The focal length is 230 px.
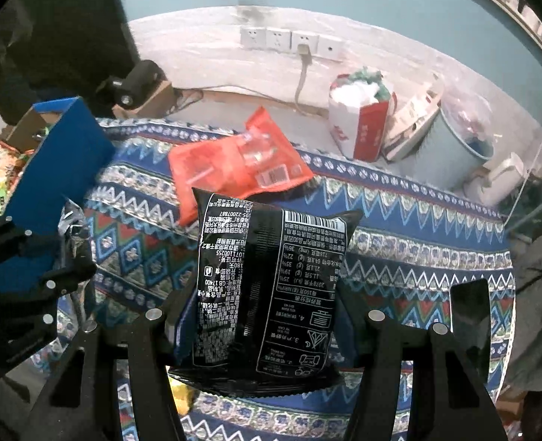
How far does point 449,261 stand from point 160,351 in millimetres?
314

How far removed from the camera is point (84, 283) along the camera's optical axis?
0.424 ft

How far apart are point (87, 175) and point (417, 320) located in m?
0.47

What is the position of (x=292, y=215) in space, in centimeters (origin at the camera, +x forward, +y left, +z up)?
(10.1, -1.0, 0.2)

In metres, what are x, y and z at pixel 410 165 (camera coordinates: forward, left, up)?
(0.725, -0.519, 0.198)

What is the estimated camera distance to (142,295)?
208mm

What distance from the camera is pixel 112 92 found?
0.64 meters

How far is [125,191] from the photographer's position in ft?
0.79

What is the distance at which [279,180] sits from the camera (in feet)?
0.74

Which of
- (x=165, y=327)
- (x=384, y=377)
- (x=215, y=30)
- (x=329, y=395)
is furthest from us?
(x=215, y=30)

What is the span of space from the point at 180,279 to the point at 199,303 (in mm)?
146

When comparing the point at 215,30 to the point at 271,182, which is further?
the point at 215,30

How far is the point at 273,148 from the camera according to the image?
0.21 meters

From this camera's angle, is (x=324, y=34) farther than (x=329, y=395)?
Yes

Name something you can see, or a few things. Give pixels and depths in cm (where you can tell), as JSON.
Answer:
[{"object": "cloth", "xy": [406, 233], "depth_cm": 23.6}, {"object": "black snack bag", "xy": [268, 289], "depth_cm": 9.4}, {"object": "grey bin", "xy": [454, 143], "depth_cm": 47.0}, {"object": "red-and-white bag", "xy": [361, 120], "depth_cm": 53.9}, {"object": "black phone-like slab", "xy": [469, 326]}]

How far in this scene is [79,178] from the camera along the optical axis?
233mm

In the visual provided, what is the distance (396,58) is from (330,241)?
0.74m

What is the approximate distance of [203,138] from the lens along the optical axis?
0.883ft
